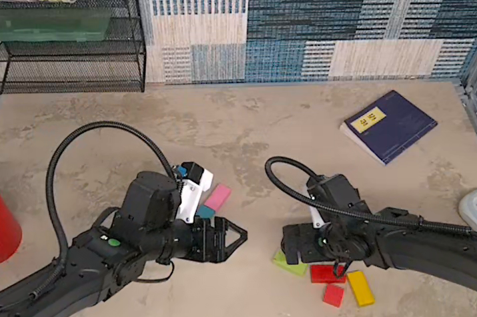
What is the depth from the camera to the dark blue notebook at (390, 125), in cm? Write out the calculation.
Edge pixels: (371, 102), (408, 148)
Actual span: about 13.2 cm
Span in the image = sqrt((408 - 371)^2 + (148 - 102)^2) = 59 px
Focal length: about 510 px
Distance from the camera = focal length * actual span / span in the image = 510 * 13.2 / 59 = 114.1 cm
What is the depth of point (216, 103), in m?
1.206
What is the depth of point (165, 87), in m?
1.256
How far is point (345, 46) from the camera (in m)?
1.206
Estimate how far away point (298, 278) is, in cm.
91.9
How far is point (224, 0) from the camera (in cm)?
109.9
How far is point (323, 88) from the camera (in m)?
1.236
